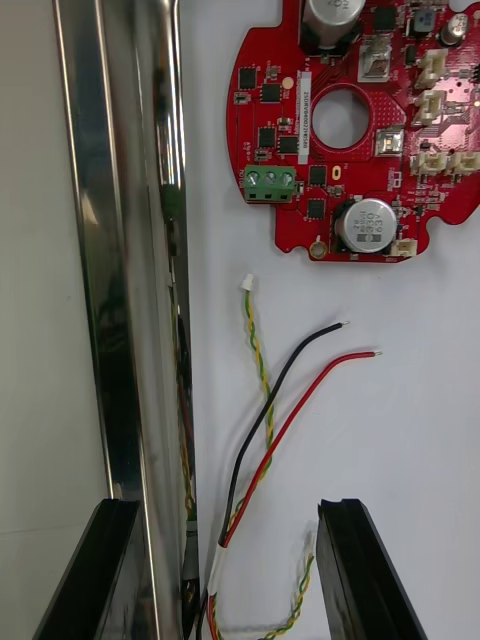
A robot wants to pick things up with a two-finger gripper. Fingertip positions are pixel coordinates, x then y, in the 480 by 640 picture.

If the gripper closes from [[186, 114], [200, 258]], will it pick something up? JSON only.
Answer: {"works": false, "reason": "misses"}

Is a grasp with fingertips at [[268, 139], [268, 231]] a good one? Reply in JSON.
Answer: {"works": true}

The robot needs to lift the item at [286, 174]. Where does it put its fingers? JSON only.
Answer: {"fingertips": [[267, 235], [269, 134]]}

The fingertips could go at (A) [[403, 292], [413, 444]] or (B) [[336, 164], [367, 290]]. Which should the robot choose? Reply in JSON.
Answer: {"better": "B", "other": "misses"}

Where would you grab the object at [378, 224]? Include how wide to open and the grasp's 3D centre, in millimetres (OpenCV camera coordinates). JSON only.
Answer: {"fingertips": [[300, 235], [419, 220]], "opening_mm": 38, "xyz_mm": [41, -29, 126]}

